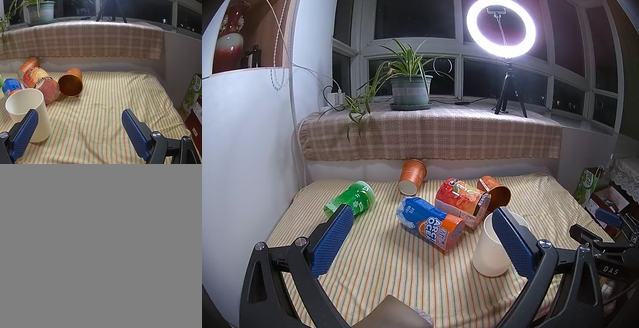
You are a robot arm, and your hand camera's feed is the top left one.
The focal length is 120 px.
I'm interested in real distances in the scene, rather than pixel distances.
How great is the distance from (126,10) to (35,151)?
1265 mm

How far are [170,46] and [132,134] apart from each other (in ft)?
1.641

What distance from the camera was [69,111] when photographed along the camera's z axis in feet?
0.940

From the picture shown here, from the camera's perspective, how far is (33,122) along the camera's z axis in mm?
92

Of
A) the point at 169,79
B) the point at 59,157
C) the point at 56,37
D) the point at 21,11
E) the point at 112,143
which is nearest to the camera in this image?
the point at 59,157

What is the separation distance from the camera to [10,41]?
1.287 feet

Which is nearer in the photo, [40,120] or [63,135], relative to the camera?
[40,120]

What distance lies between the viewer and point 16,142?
57 mm

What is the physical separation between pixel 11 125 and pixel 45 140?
0.344ft

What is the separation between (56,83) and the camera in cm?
29.9

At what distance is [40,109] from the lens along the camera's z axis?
0.171 metres

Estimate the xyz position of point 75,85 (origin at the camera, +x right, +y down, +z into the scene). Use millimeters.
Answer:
(-75, 9, 348)

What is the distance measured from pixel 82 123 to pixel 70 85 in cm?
13.3

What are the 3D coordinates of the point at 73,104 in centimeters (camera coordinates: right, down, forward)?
(-7.3, 6.1, 30.9)

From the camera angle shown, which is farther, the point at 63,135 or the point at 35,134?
the point at 63,135

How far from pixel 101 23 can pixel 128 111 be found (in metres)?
0.380

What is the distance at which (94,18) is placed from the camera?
1046 mm

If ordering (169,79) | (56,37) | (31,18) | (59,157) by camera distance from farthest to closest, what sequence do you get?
(169,79)
(31,18)
(56,37)
(59,157)

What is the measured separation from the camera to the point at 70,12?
1016mm

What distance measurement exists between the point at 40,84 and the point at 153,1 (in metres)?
1.331

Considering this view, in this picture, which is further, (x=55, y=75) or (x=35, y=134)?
(x=55, y=75)

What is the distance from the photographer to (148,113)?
0.285 meters

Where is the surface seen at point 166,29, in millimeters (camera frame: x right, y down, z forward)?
(765, -566, 1091)
